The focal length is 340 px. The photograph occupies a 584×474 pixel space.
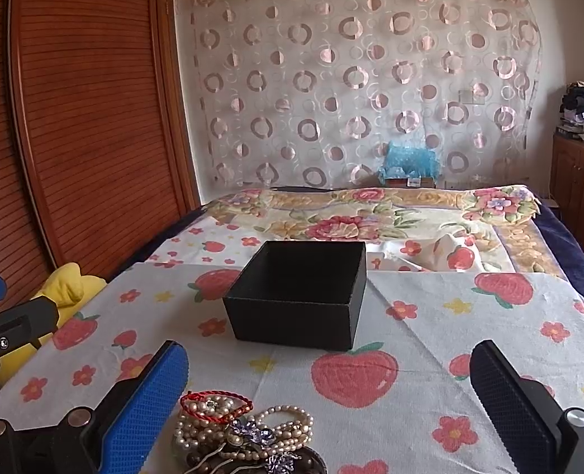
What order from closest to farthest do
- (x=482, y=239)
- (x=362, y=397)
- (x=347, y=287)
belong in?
(x=362, y=397) → (x=347, y=287) → (x=482, y=239)

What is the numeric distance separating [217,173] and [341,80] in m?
1.07

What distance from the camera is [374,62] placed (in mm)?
1825

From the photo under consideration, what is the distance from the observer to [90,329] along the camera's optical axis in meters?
0.40

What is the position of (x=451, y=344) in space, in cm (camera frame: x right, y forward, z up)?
(15.2, 29.6, -10.4)

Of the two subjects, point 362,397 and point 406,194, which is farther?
point 406,194

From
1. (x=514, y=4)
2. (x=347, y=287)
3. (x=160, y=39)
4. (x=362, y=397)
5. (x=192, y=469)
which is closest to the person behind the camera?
(x=192, y=469)

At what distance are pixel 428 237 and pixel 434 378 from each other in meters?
0.88

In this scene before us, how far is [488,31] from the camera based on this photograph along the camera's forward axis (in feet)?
4.95

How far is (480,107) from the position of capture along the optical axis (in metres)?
1.73

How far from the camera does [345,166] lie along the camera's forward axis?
84.62 inches

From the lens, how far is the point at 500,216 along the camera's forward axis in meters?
1.13

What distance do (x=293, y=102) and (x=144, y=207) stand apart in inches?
48.61

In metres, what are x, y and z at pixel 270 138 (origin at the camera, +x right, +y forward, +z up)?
(-0.147, 2.197, 0.646)

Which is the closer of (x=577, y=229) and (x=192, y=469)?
(x=192, y=469)

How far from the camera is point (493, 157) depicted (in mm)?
1815

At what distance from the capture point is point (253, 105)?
6.997 ft

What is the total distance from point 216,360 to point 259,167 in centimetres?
206.7

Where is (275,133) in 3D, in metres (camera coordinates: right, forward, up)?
(-0.117, 2.176, 0.671)

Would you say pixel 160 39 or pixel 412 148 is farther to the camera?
pixel 412 148

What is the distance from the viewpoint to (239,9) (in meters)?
1.87

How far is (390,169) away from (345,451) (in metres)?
1.98

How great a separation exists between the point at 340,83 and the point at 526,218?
135.7 centimetres
